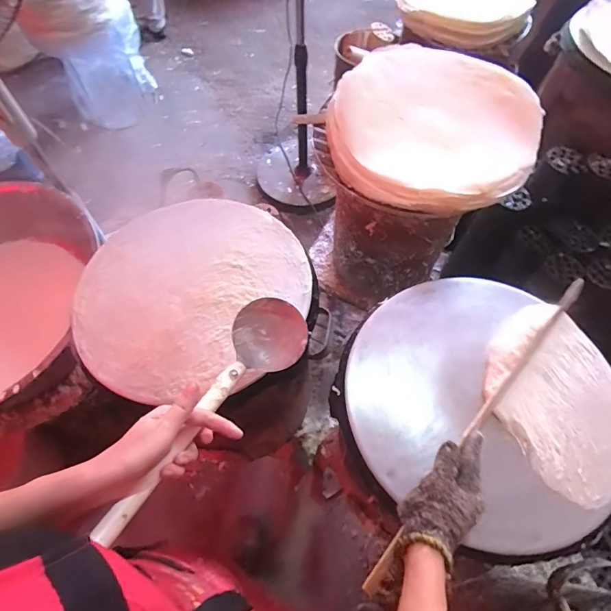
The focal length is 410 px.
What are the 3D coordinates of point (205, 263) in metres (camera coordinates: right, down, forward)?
(-0.166, -0.070, 0.685)

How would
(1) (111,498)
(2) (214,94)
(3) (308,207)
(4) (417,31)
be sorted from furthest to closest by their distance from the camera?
(2) (214,94) → (3) (308,207) → (4) (417,31) → (1) (111,498)

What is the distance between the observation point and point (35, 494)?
13.71 inches

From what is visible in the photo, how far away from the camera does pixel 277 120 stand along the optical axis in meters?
2.006

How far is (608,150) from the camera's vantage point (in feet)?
3.453

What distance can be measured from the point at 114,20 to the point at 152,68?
743 mm

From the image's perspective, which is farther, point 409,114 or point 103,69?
point 103,69

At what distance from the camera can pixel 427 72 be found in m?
0.811

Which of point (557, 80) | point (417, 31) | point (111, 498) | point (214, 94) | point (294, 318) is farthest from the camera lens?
point (214, 94)

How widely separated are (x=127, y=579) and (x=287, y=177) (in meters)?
1.650

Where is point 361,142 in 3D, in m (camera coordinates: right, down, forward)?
(0.102, -0.297, 0.752)

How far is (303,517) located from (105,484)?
39.98 inches

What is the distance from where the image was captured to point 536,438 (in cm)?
53.5

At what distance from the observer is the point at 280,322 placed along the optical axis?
54.1 cm

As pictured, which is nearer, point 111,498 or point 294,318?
point 111,498

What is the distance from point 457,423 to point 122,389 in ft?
1.525

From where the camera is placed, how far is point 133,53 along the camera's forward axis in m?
1.886

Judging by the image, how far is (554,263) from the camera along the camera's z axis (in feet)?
3.657

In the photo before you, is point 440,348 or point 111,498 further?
point 440,348

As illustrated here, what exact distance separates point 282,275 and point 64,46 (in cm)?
166.0

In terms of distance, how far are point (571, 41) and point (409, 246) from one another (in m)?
0.694

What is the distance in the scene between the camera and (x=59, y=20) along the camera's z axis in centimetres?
154.3

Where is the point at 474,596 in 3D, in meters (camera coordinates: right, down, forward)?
(0.326, 0.562, 0.796)
